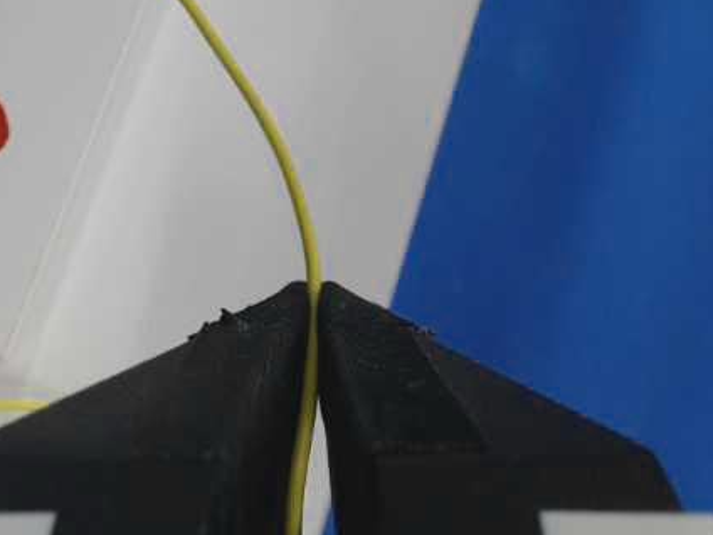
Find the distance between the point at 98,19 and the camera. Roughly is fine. Roughly 25cm from the viewpoint.
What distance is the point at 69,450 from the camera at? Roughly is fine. Roughly 8cm.
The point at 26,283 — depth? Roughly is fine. The depth is 24cm.
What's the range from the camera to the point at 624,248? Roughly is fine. 31cm, roughly.
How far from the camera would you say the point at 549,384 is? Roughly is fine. I'd estimate 30cm.
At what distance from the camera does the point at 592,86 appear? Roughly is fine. The depth is 32cm.
